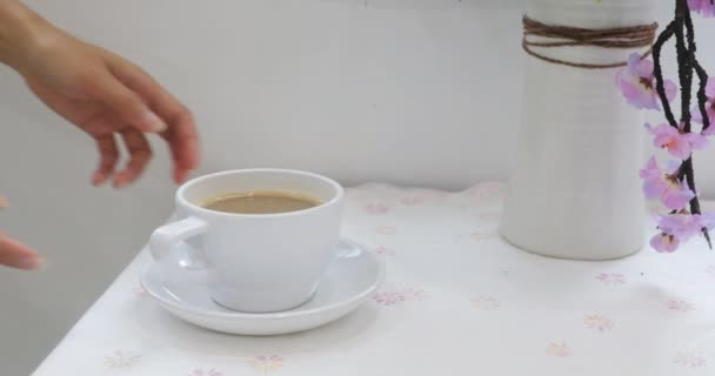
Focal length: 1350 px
Q1. What's the grasp width for the white coffee cup at (255, 240) (centimeters)?
A1. 11.4 centimetres

Q2. How long is the twine wrapped around vase at (585, 40) (centimeters)?
A2. 8.7 centimetres

